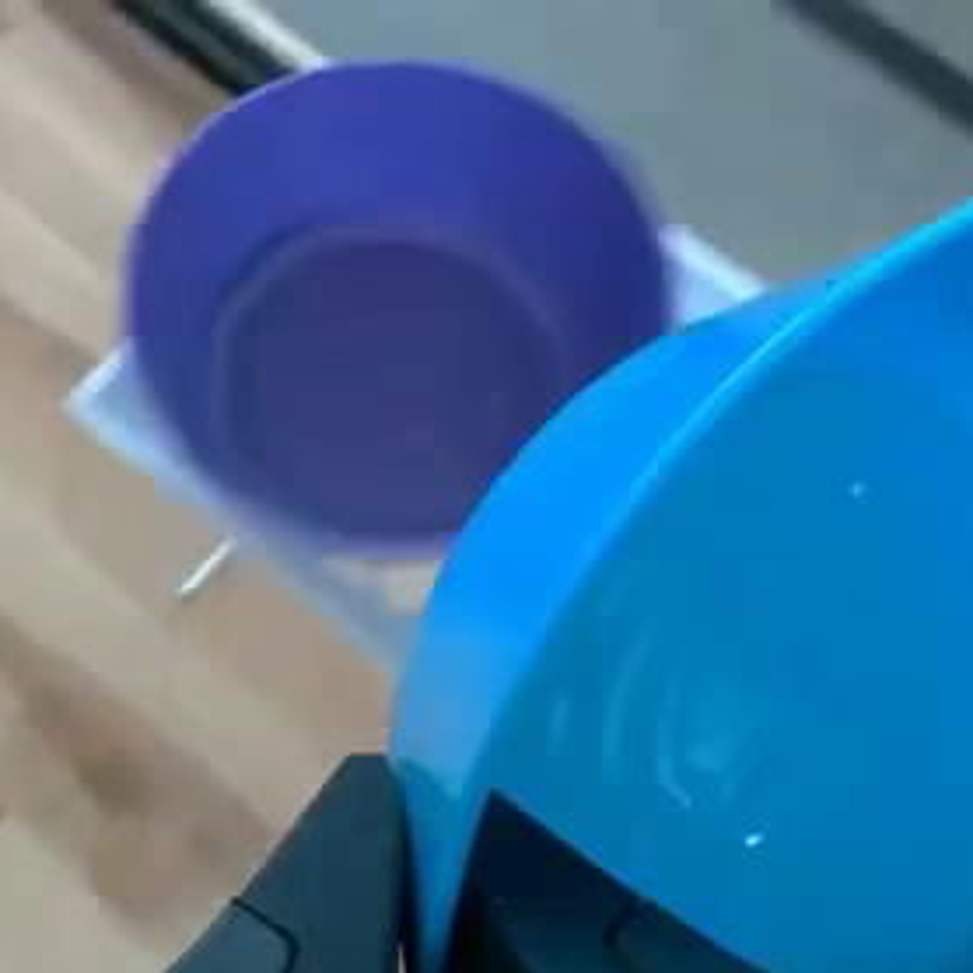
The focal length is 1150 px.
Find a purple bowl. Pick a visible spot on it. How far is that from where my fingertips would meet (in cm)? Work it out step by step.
Where the fingertips would meet: at (431, 821), depth ≈ 10.9 cm
Purple bowl: at (397, 260), depth ≈ 28.9 cm
Forward = object depth - fingertip depth = 28.9 - 10.9 = 18.0 cm
Right of the fingertips ≈ 0.9 cm
Down from the fingertips ≈ -11.1 cm
Straight-line distance = sqrt(forward^2 + right^2 + down^2) = sqrt(18.0^2 + 0.9^2 + (-11.1)^2) = 21.2 cm
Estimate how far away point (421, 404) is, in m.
0.286
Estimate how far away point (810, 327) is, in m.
0.074
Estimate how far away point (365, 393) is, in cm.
28.6
